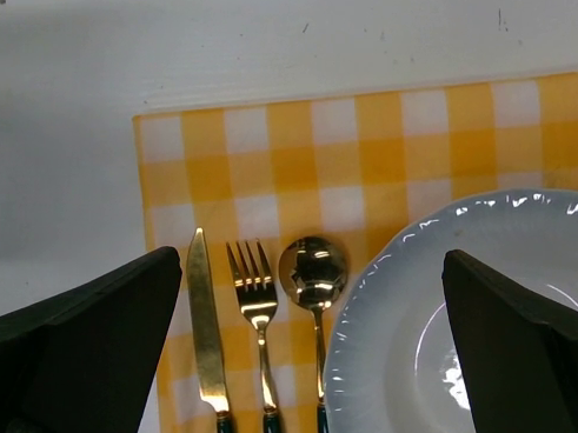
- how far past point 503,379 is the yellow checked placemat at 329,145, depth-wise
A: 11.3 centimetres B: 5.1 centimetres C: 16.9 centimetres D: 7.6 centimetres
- C
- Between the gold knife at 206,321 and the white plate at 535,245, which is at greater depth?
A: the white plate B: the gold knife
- B
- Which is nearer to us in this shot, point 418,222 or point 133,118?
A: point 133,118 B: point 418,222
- B
